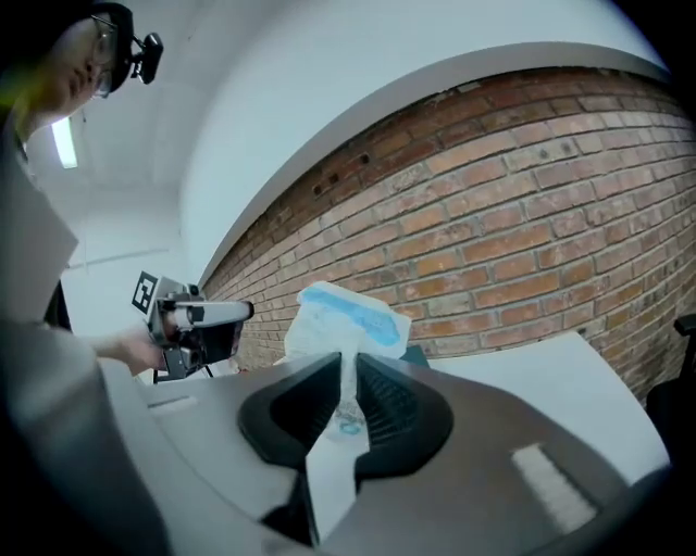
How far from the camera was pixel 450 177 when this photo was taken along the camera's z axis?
328 mm

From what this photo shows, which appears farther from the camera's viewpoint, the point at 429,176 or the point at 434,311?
the point at 434,311

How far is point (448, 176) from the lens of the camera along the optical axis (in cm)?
33.0

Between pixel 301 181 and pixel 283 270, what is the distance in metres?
0.387

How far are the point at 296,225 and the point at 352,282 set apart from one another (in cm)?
32.5

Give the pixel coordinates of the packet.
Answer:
(346, 320)

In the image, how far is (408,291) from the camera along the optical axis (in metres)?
0.441

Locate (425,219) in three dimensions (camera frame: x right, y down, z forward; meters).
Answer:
(0.189, -0.139, 0.382)

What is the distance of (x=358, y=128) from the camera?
0.353 meters

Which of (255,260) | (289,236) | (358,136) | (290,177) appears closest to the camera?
(358,136)

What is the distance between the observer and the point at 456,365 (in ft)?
1.196

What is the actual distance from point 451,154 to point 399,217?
0.695 feet

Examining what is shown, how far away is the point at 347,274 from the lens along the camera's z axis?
534mm

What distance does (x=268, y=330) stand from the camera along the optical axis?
3.005 feet

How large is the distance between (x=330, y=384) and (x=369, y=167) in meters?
0.511

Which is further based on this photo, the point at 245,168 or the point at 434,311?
the point at 245,168

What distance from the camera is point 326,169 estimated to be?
0.498 m

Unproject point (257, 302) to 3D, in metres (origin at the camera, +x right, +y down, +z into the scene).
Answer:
(-0.571, 0.170, 0.918)
